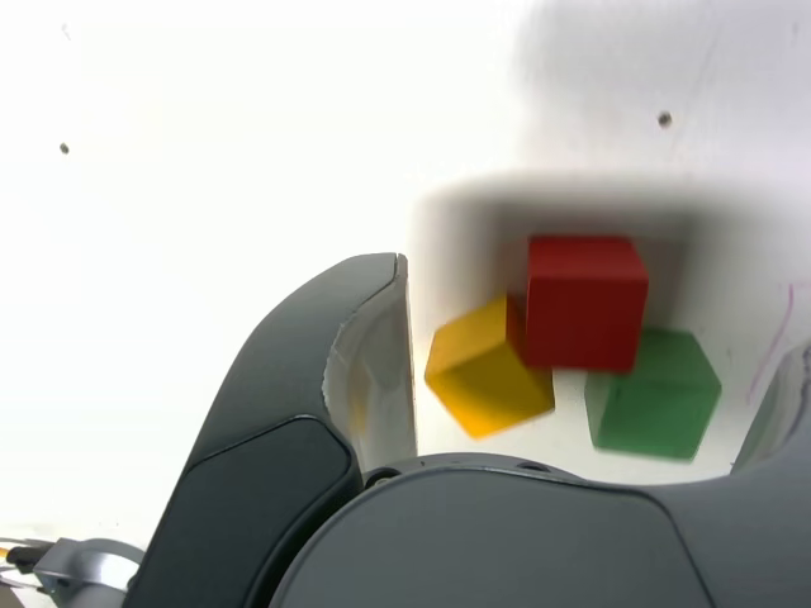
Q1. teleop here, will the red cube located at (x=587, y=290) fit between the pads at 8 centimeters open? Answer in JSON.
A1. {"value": true}

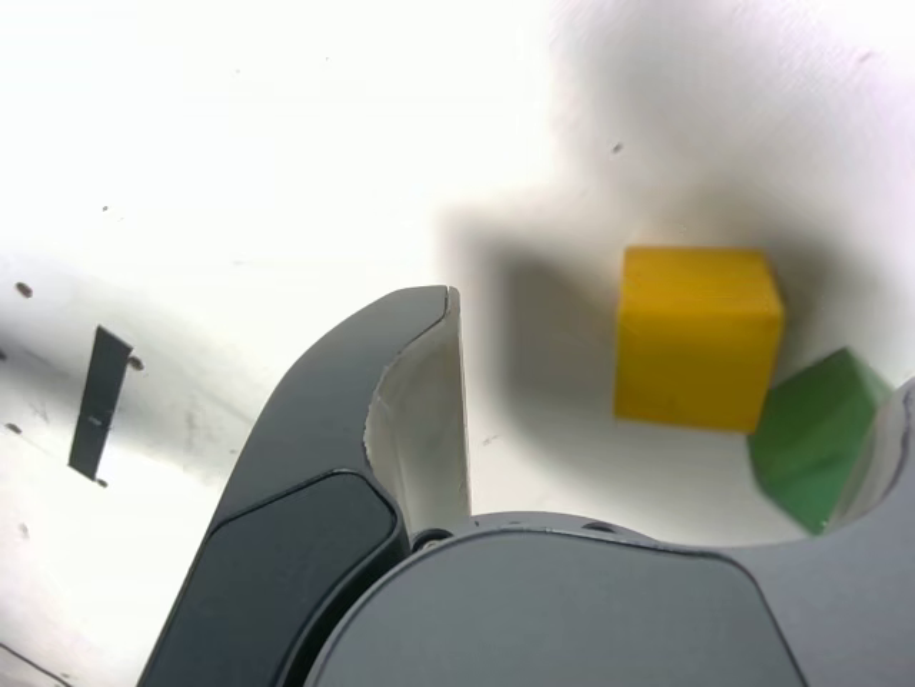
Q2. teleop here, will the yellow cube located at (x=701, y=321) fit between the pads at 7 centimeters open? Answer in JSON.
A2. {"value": true}

